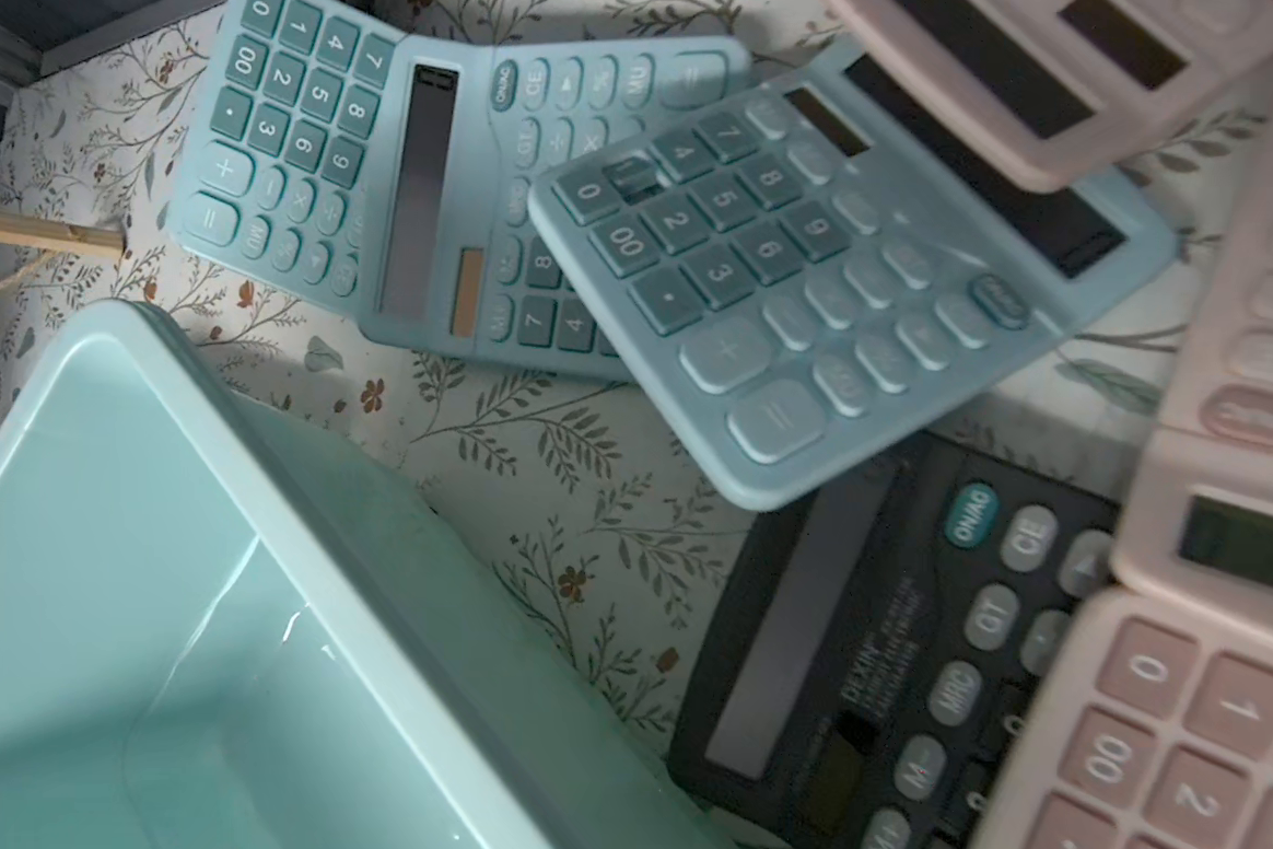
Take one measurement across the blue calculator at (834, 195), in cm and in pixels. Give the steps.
Physical span ≈ 11.7 cm
Opposite edges: (768, 82), (957, 405)
Span in pixels = √((957 - 768)² + (405 - 82)²) = 374 px
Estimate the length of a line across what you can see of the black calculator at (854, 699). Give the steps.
Physical span ≈ 12.0 cm
Opposite edges: (784, 838), (980, 454)
Span in pixels = √((980 - 784)² + (838 - 454)²) = 431 px
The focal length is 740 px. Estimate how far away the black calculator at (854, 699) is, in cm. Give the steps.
Depth = focal length · physical span / span in pixels = 740 · 12.0 / 431 = 20.6 cm
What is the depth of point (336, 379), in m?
0.39
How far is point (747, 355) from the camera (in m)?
0.20
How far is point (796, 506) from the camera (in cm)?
21.7
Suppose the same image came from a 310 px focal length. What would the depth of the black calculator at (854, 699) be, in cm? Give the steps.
Depth = focal length · physical span / span in pixels = 310 · 12.0 / 431 = 8.6 cm
